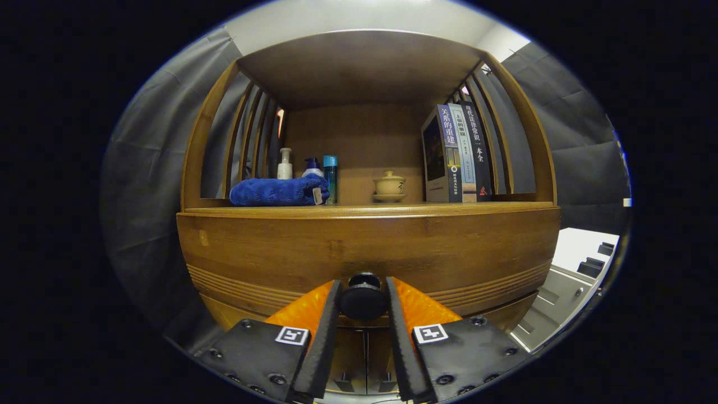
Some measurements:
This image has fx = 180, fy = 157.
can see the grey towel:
nope
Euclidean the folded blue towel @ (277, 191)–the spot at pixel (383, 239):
22 cm
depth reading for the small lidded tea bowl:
45 cm
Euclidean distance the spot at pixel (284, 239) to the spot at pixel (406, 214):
12 cm
